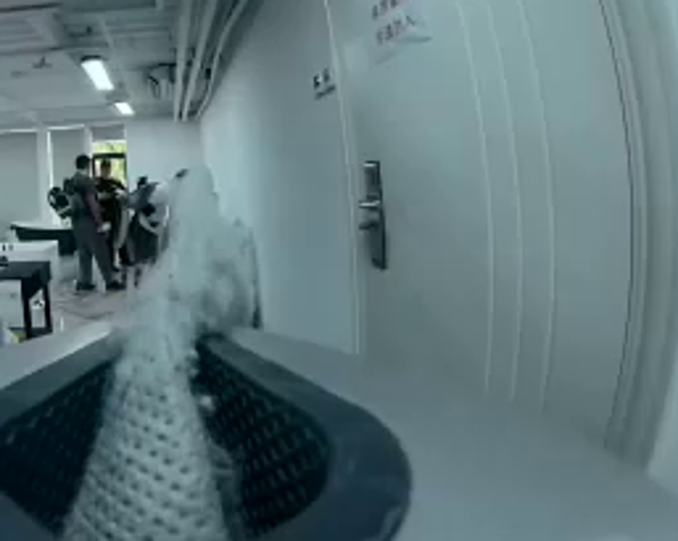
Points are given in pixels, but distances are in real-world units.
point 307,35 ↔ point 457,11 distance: 95.9 cm
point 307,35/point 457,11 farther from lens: point 307,35
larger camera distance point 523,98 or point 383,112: point 383,112
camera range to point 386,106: 114.4 cm
